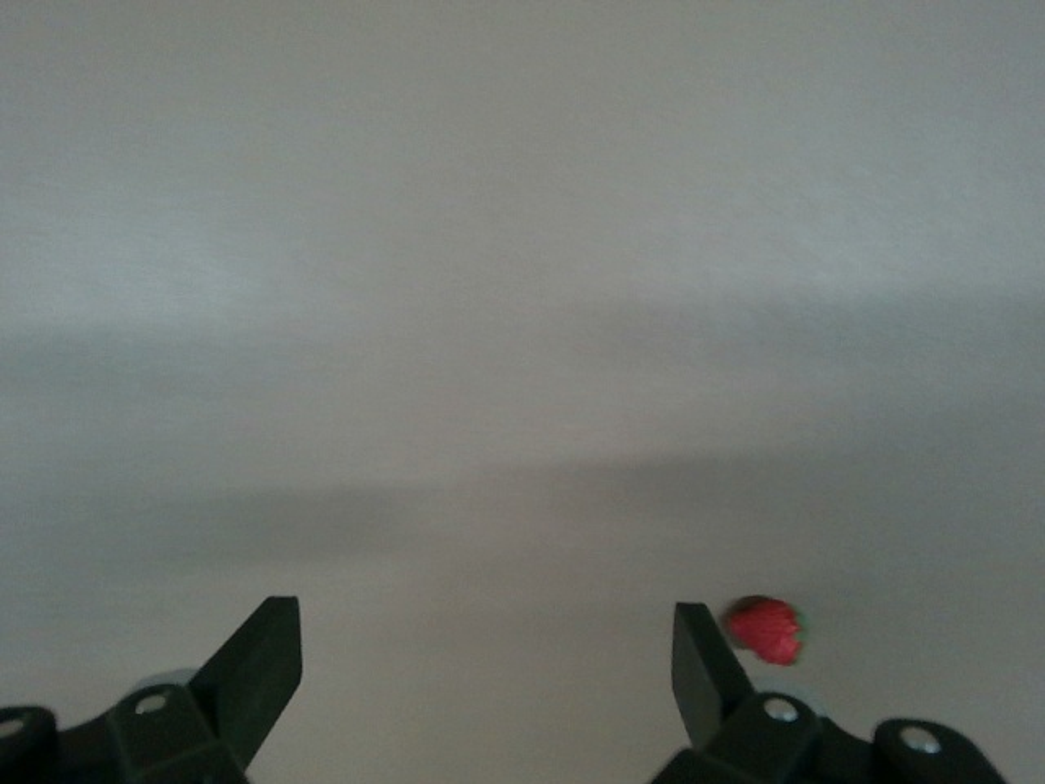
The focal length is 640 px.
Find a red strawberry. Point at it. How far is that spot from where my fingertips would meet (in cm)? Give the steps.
Where the fingertips would meet: at (487, 638), depth ≈ 16.4 cm
Red strawberry: at (768, 624), depth ≈ 31.5 cm
Forward = object depth − fingertip depth = 31.5 − 16.4 = 15.1 cm
Right of the fingertips ≈ 13.1 cm
Down from the fingertips ≈ 5.1 cm
Distance = √(forward² + right² + down²) = √(15.1² + 13.1² + 5.1²) = 20.6 cm
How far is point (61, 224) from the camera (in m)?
0.287
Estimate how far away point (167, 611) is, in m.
0.318
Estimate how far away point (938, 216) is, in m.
0.304
